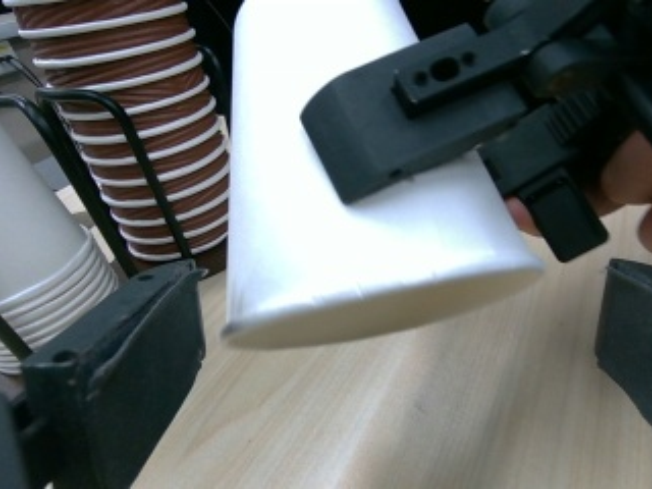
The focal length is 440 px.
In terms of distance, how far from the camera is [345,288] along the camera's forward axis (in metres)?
0.083

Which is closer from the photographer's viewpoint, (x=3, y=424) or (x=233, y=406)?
(x=3, y=424)

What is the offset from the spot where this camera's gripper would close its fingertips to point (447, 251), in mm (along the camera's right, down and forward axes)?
(3, -6, -30)

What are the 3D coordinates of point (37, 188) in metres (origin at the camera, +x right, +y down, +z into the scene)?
(-0.139, -0.027, 0.226)

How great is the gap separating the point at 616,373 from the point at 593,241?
0.055 m

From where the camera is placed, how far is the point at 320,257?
0.087 meters

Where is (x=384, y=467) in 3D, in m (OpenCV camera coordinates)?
(0.024, 0.092, 0.180)

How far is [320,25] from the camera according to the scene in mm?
101

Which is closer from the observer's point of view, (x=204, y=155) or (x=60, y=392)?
(x=60, y=392)

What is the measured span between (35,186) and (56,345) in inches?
7.25

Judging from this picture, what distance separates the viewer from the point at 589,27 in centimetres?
6.9

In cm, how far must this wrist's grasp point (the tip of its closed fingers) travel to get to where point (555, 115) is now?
7.6

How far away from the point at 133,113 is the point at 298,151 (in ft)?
0.616

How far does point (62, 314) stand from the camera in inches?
9.31

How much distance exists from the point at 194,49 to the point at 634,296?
26.1 cm

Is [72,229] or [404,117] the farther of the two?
[72,229]

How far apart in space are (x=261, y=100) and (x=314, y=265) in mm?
46

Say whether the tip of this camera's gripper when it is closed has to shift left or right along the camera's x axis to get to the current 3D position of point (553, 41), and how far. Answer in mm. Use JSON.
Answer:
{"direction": "right", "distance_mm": 17}

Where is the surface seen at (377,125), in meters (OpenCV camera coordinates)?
(0.009, -0.019, 0.071)

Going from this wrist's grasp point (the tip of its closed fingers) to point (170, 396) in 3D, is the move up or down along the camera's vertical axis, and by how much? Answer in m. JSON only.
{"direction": "down", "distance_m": 0.024}

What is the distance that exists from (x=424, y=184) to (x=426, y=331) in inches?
6.54

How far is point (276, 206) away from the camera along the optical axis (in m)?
0.095

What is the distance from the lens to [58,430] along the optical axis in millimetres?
71

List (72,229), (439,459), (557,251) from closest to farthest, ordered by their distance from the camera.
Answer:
(557,251)
(439,459)
(72,229)

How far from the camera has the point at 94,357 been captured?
0.241ft

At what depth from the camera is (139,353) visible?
0.084 m

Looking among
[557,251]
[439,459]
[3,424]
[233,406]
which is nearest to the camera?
[3,424]
